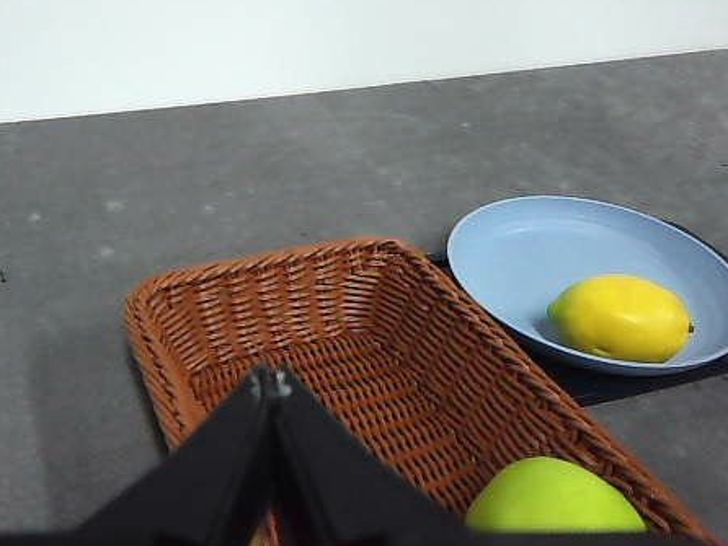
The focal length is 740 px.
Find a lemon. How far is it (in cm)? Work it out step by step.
Position in the image: (619, 317)
Endpoints: (612, 358), (626, 274)
Size in pixels = √((626 − 612)² + (358 − 274)²) = 85 px
Physical size ≈ 5.5 cm
Depth = focal length × physical size ÷ size in pixels = 740 × 5.5 ÷ 85 = 47.9 cm
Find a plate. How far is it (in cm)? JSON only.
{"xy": [516, 251], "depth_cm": 58.8}
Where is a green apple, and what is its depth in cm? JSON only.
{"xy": [539, 493], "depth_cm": 30.5}
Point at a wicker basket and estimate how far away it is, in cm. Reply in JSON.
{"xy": [390, 344], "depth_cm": 47.9}
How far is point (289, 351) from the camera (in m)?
0.473
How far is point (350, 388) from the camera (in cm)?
44.4
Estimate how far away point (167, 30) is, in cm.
78.8
